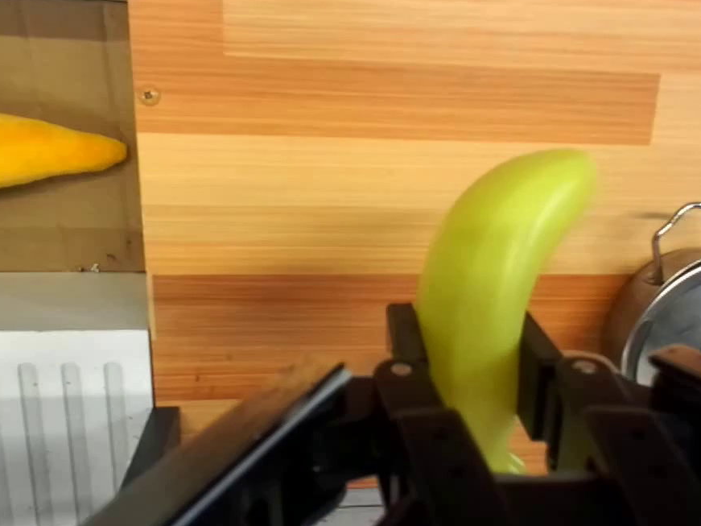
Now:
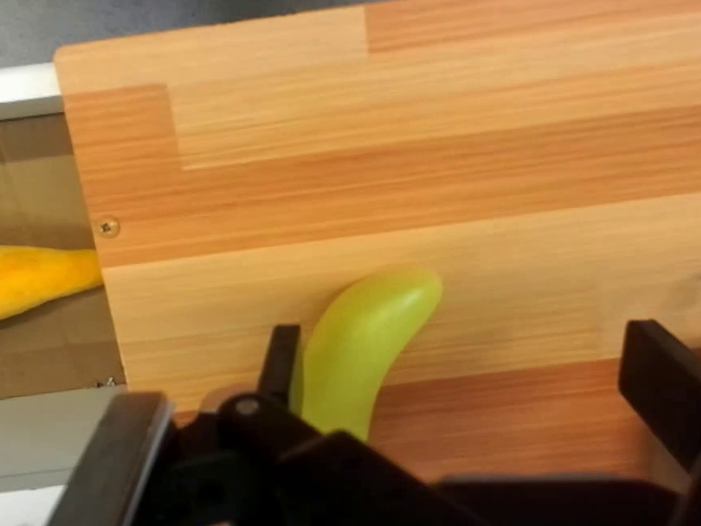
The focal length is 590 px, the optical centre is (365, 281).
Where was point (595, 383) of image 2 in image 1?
[540, 293]
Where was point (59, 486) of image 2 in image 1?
[65, 331]
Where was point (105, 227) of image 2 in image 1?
[147, 95]
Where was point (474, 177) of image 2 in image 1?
[469, 103]
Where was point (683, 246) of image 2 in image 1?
[623, 188]
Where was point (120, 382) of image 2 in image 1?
[106, 267]
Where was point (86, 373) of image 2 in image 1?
[71, 257]
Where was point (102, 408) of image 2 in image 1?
[89, 285]
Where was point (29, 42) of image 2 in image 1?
out of view
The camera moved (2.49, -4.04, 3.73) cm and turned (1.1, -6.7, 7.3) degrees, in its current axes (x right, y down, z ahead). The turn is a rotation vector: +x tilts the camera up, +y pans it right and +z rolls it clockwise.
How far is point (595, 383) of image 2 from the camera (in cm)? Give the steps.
In image 1: (540, 293)
Lens distortion: small
With the camera's turn undone = (540, 293) rotated by (-1.1, 6.7, -7.3) degrees = (619, 277)
Disparity in y = 277 - 383 = -106 px
Pixels from centre = 277 - 281 = -4 px
Depth = (focal length × move down - pixels from centre × move ahead) / disparity = (590 × (-4.04) - (-4) × 3.73) / (-106) = (-2383.6 - (-14.92)) / (-106) = -2368.68 / (-106) = 22.3 cm
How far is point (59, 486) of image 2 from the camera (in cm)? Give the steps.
In image 1: (65, 331)
Lens distortion: small
With the camera's turn undone = (65, 331) rotated by (-1.1, 6.7, -7.3) degrees = (155, 371)
Disparity in y = 371 - 486 = -115 px
Pixels from centre = 371 - 281 = 90 px
Depth = (focal length × move down - pixels from centre × move ahead) / disparity = (590 × (-4.04) - 90 × 3.73) / (-115) = (-2383.6 - 335.7) / (-115) = -2719.3 / (-115) = 23.6 cm
